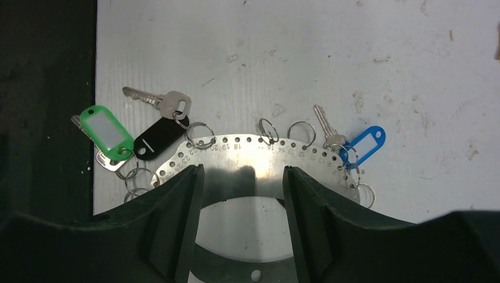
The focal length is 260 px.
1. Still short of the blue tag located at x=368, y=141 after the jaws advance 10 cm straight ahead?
No.
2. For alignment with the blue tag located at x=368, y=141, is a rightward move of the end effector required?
Yes.
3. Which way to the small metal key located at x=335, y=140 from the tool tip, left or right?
right
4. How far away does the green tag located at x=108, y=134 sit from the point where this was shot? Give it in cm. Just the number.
18.9
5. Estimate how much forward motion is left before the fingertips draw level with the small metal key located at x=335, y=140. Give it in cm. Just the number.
6.5
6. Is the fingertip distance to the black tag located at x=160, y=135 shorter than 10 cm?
Yes.
